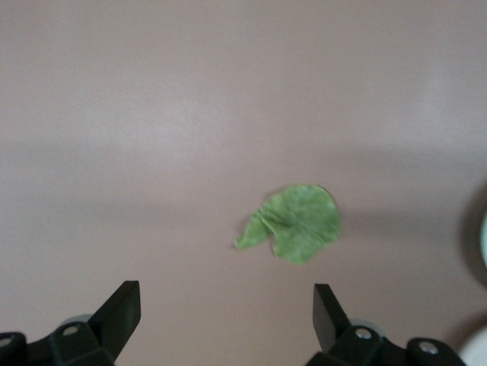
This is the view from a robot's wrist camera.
- the wrinkled green lettuce seen at <301, 217> lateral position vs fingertips (centimeters): 8.8 to the right
- the wrinkled green lettuce seen at <301, 217> observed depth (centimeters): 41.1
